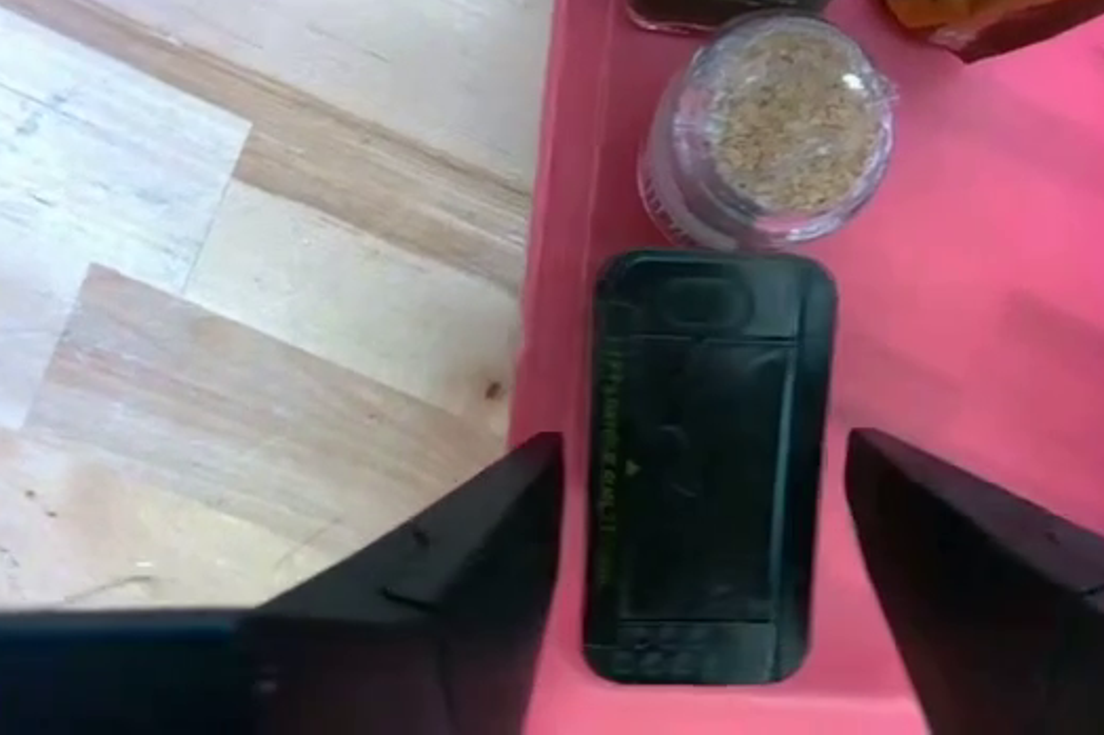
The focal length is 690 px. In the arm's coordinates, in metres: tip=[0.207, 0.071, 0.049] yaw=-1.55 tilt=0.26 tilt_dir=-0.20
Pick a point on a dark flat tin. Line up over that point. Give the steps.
Dark flat tin: at (711, 462)
Where the gripper would land: (723, 468)
Offset right in the image ≈ -0.005 m
Offset up in the image ≈ 0.007 m
Image right, in the arm's axes = (cos(yaw), sin(yaw)) = (cos(-1.55), sin(-1.55)) = (0.021, -1.000)
Image up, in the arm's axes = (-sin(yaw), cos(yaw)) = (1.000, 0.021)
Move = offset right * image right + offset up * image up = -0.005 * (0.021, -1.000) + 0.007 * (1.000, 0.021) = (0.007, 0.005) m
Target = tip + move = (0.207, 0.071) + (0.007, 0.005) = (0.214, 0.076) m
Distance to move = sqrt(0.007^2 + 0.005^2) = 0.009 m
Already lined up (within 0.02 m)? 0.009 < 0.02, so yes
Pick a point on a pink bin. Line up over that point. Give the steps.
Pink bin: at (1081, 338)
Where the gripper would land: (723, 468)
Offset right in the image ≈ 0.105 m
Offset up in the image ≈ 0.014 m
Image right, in the arm's axes = (cos(yaw), sin(yaw)) = (cos(-1.55), sin(-1.55)) = (0.021, -1.000)
Image up, in the arm's axes = (-sin(yaw), cos(yaw)) = (1.000, 0.021)
Move = offset right * image right + offset up * image up = 0.105 * (0.021, -1.000) + 0.014 * (1.000, 0.021) = (0.016, -0.105) m
Target = tip + move = (0.207, 0.071) + (0.016, -0.105) = (0.223, -0.034) m
Distance to move = sqrt(0.016^2 + (-0.105)^2) = 0.106 m
Already lined up (within 0.02 m)? 0.106 >= 0.02, so no
